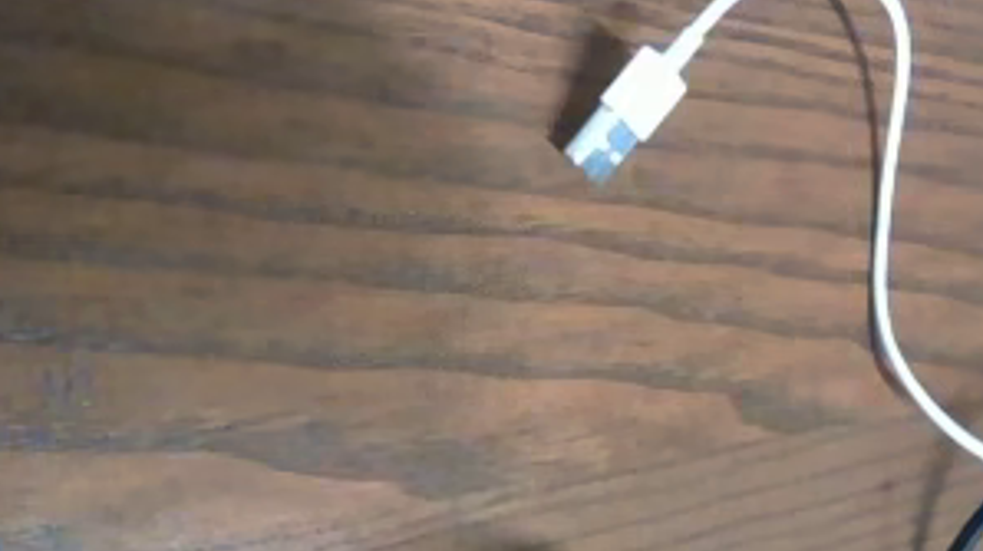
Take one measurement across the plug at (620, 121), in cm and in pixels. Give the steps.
Physical size ≈ 2.9 cm
Edge pixels: (581, 170), (670, 61)
Apparent size = √((670 − 581)² + (170 − 61)²) = 141 px
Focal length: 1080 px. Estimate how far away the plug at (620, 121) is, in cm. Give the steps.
Distance = focal length × physical size / apparent size = 1080 × 2.9 / 141 = 22.2 cm
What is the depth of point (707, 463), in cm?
22.9
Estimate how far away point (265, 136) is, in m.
0.178
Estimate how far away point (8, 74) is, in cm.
15.6
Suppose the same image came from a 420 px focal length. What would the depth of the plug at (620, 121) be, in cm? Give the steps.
Distance = focal length × physical size / apparent size = 420 × 2.9 / 141 = 8.6 cm
